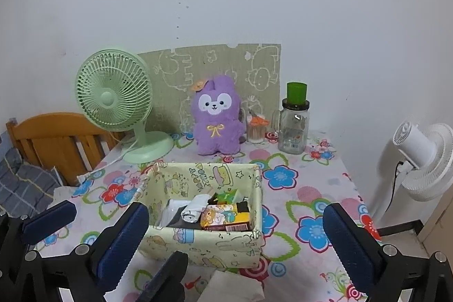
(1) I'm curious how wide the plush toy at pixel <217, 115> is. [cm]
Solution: It measures about 13.0 centimeters.
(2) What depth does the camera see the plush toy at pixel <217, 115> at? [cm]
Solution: It's 55.7 centimeters away.
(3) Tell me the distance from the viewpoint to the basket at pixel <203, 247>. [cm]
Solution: Its depth is about 25.6 centimeters.
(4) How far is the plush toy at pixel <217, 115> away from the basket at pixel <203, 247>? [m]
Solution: The distance is about 0.369 meters.
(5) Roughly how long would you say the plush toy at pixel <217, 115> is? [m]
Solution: Probably 0.223 meters.
